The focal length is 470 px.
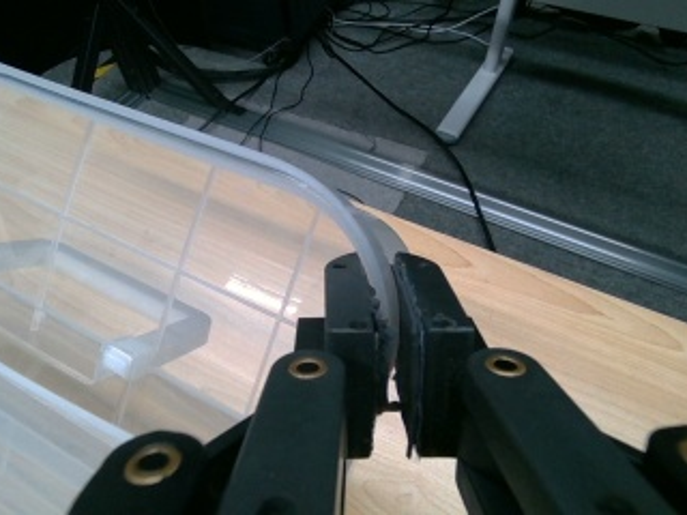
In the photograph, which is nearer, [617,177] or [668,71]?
[617,177]

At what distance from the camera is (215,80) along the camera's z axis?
1.51 meters

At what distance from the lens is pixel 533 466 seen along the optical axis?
0.05 metres

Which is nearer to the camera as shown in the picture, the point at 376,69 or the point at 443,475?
the point at 443,475

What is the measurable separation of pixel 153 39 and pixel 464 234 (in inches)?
40.89

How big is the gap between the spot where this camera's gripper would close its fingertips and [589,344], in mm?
251

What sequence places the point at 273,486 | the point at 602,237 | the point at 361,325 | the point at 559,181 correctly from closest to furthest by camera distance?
the point at 273,486
the point at 361,325
the point at 602,237
the point at 559,181

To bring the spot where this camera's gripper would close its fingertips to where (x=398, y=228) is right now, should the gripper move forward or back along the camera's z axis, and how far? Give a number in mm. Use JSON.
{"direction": "forward", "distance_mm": 249}

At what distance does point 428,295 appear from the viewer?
8.6 centimetres

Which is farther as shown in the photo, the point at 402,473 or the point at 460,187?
the point at 460,187

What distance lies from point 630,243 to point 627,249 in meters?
0.03

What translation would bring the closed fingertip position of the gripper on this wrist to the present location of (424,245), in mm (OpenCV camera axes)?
(53, -15, 241)

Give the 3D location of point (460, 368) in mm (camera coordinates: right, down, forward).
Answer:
(19, 18, 76)

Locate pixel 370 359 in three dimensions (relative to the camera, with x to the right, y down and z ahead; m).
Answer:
(0.004, 0.017, 0.076)

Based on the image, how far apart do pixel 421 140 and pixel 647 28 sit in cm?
100.2

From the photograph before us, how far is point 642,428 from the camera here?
0.27 m

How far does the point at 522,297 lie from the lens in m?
0.33

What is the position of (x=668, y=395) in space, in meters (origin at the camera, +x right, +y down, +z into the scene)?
(0.199, 0.085, 0.285)

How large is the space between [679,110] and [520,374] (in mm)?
1730

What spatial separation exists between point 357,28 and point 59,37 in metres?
0.98

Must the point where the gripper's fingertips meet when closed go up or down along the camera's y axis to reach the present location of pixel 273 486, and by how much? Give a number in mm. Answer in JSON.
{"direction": "down", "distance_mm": 18}

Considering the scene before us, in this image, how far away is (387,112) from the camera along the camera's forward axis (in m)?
1.44

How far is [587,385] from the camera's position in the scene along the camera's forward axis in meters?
0.29

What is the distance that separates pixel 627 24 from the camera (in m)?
1.63

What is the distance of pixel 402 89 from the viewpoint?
4.933 feet

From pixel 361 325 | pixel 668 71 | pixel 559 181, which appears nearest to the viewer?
pixel 361 325

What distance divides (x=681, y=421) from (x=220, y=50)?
5.456 feet
